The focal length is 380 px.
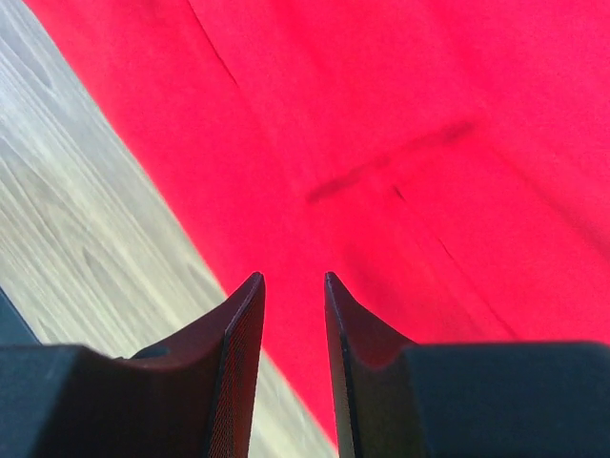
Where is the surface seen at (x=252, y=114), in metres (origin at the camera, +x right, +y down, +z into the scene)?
(-0.028, -0.058, 0.189)

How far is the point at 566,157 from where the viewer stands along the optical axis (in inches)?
5.64

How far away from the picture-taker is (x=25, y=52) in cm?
24.2

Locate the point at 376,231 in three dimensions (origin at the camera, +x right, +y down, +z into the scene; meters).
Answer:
(0.033, 0.000, 0.179)

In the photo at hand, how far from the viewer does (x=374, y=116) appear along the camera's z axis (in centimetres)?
16.6

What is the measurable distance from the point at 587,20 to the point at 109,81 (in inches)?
9.14

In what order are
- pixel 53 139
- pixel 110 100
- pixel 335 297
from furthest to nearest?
pixel 53 139
pixel 110 100
pixel 335 297

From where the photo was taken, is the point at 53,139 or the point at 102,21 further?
the point at 53,139

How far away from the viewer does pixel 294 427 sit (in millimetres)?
232

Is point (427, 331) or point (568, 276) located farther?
point (427, 331)

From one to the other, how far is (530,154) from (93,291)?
28.4 cm

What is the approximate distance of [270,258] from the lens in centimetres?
20.6

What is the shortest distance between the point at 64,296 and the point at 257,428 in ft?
0.586

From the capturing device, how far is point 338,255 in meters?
0.190

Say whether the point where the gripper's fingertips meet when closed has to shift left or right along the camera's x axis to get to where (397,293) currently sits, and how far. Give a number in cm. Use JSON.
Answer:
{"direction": "right", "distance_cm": 5.0}

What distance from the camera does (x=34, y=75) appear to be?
0.243 metres

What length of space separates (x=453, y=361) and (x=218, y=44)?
193 mm

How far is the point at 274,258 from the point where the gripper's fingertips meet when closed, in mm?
57

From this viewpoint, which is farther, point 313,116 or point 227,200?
point 227,200

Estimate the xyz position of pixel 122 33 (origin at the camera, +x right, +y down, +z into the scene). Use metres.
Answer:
(-0.103, -0.109, 0.206)

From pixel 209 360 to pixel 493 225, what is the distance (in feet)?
0.446

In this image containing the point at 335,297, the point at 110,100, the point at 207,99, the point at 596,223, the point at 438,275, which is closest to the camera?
the point at 335,297

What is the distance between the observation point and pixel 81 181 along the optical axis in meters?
0.250

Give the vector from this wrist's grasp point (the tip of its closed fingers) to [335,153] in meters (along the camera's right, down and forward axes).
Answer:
(0.019, -0.056, 0.027)

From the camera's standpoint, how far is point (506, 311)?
0.546 feet

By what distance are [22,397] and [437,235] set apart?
0.530 ft

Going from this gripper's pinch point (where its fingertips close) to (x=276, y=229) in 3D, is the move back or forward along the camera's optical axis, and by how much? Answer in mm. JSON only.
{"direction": "forward", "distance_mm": 51}
